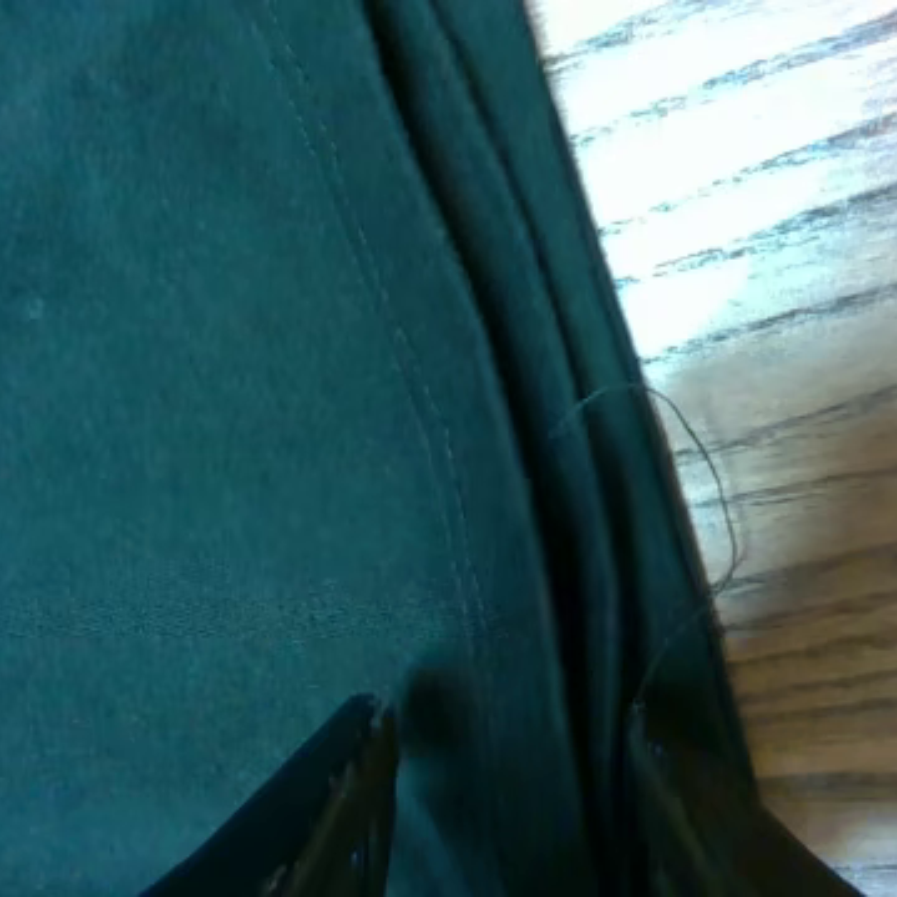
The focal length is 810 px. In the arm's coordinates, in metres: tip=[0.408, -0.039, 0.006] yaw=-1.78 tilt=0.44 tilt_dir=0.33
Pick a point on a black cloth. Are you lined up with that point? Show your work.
Black cloth: at (36, 374)
Where the gripper would land: (524, 699)
Error right in the image ≈ -0.077 m
Error up in the image ≈ 0.044 m
Image right, in the arm's axes = (cos(yaw), sin(yaw)) = (cos(-1.78), sin(-1.78)) = (-0.208, -0.978)
Image up, in the arm's axes = (-sin(yaw), cos(yaw)) = (0.978, -0.208)
Move = error right * image right + error up * image up = -0.077 * (-0.208, -0.978) + 0.044 * (0.978, -0.208) = (0.059, 0.066) m
New position = tip + move = (0.408, -0.039) + (0.059, 0.066) = (0.467, 0.027) m
Length of the move = sqrt(0.059^2 + 0.066^2) = 0.089 m
Lined up (within 0.02 m)? 0.089 >= 0.02, so no
